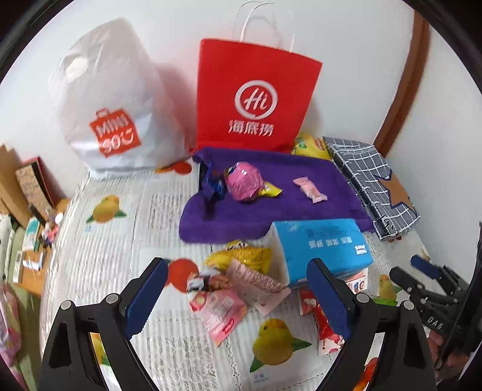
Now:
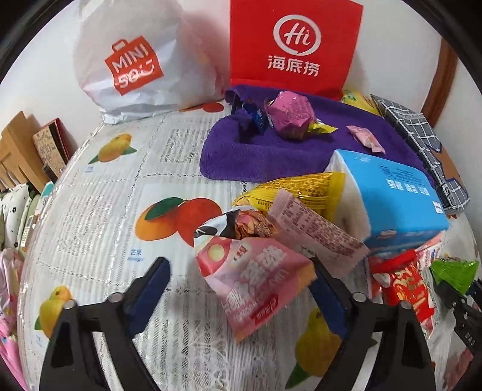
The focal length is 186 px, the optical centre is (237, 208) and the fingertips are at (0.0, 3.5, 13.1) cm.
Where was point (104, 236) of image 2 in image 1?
[117, 288]
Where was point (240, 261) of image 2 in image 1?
[213, 304]
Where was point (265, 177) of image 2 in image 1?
[225, 240]
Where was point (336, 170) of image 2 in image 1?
[271, 241]
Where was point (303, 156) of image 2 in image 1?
[251, 225]
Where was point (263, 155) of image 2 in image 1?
[223, 228]
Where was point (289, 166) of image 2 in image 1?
[241, 233]
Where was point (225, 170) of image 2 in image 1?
[197, 238]
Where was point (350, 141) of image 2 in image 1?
[296, 194]
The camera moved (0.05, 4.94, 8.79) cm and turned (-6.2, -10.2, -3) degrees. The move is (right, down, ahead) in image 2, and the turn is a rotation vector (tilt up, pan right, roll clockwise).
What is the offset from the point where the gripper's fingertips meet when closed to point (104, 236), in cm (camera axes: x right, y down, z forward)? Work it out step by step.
Same point in image 1: (117, 288)
Lens distortion: too large to triangulate
Depth by eye ≈ 14.6 cm
Right of the camera ≈ -13.1 cm
Down from the camera ≈ 2.7 cm
From the fingertips = (right, down, depth) − fingertips = (-13.1, 2.7, 14.6) − (0.0, 3.5, 13.1) = (-13.1, -0.8, 1.5) cm
Between the fingers? no
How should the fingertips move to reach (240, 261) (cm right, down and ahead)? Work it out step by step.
Same point in image 1: (213, 304)
Lens distortion: too large to triangulate
Depth by eye ≈ 8.8 cm
Right of the camera = (x − centre x) × depth ÷ focal length = (240 − 237) × 8.8 ÷ 186 = 0.1 cm
Down from the camera = (y − centre y) × depth ÷ focal length = (261 − 208) × 8.8 ÷ 186 = 2.5 cm
From the fingertips = (right, down, depth) − fingertips = (0.1, 2.5, 8.8) − (0.0, 3.5, 13.1) = (0.1, -1.0, -4.3) cm
Between the fingers? no
